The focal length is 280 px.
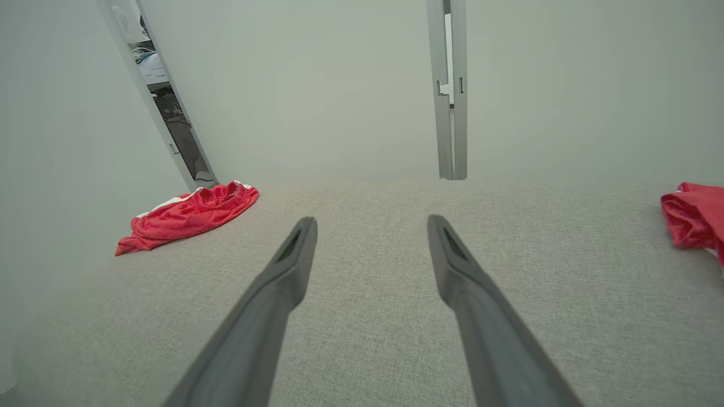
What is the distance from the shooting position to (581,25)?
533mm

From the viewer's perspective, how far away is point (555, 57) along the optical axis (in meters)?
0.575

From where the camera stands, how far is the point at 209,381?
54 mm

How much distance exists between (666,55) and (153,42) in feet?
4.909

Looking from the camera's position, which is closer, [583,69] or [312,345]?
[312,345]

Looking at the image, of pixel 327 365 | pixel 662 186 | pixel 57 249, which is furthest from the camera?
pixel 57 249

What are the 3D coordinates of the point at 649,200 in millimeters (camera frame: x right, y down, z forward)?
(351, -1, 331)

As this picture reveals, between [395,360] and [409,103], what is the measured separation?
26.11 inches

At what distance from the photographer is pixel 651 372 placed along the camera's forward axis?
0.573ft

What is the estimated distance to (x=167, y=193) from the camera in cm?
91.7

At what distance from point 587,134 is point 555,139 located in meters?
0.063

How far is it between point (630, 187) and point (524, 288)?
261mm

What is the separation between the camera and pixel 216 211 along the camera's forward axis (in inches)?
19.55

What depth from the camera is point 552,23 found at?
55.0 cm

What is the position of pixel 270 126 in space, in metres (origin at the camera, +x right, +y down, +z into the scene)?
(-0.327, -0.264, 0.982)

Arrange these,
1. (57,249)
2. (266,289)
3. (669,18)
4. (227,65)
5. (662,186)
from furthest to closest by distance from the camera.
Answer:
1. (227,65)
2. (57,249)
3. (669,18)
4. (662,186)
5. (266,289)

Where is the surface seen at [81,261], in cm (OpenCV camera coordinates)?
(-77.6, 16.5, 73.1)

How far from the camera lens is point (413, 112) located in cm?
75.7

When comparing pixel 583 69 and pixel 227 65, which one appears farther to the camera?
pixel 227 65

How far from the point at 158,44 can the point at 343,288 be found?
1.238 m

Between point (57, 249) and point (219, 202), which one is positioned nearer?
point (219, 202)

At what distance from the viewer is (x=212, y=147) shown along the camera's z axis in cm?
116.7

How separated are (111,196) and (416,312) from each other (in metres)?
0.948
